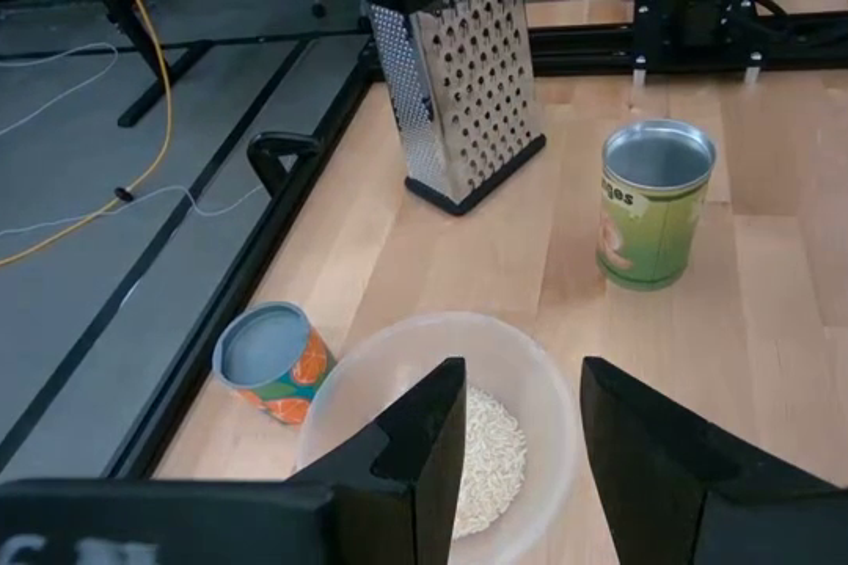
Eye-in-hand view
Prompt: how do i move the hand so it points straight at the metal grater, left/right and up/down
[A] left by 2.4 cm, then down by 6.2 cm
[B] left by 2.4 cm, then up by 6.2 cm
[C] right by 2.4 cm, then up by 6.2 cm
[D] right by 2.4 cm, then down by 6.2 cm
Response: B

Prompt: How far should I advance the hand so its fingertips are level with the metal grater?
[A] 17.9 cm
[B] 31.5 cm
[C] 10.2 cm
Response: B

